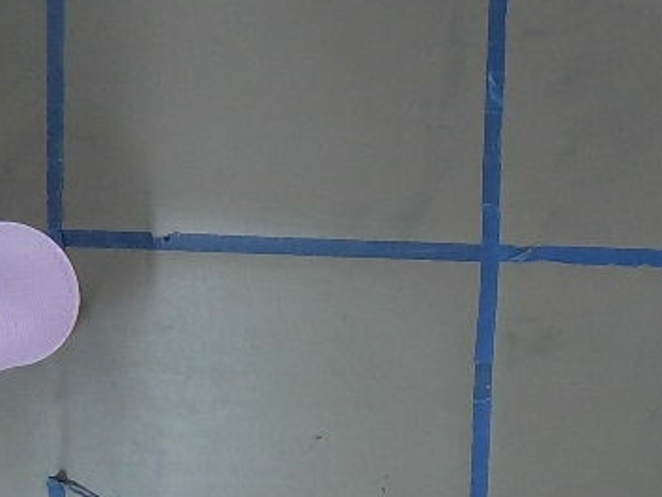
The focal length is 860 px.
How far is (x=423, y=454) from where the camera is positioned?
0.491 m

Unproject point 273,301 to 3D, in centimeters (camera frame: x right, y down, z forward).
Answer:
(-3.2, 3.1, 50.0)

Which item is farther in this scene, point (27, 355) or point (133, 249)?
point (133, 249)

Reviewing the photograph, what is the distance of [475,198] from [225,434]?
19.8 cm

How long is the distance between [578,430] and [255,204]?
0.225m

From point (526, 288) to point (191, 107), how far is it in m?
0.212

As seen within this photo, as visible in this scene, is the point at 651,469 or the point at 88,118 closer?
the point at 651,469

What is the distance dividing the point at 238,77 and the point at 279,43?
0.096 ft

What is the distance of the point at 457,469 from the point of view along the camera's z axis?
48.8 cm

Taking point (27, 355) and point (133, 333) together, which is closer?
point (27, 355)

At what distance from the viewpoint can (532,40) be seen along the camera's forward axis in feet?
1.551

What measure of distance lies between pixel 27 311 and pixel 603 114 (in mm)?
318

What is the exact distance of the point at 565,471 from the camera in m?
0.478

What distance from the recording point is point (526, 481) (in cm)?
48.2

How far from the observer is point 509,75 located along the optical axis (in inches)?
18.71

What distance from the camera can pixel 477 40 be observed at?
47.7cm

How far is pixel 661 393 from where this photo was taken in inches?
18.43

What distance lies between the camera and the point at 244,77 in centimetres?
49.8

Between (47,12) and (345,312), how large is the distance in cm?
23.3

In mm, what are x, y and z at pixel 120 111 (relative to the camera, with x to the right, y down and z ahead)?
(-116, -76, 509)

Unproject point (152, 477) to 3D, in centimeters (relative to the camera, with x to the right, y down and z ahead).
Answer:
(-10.4, 13.4, 51.5)
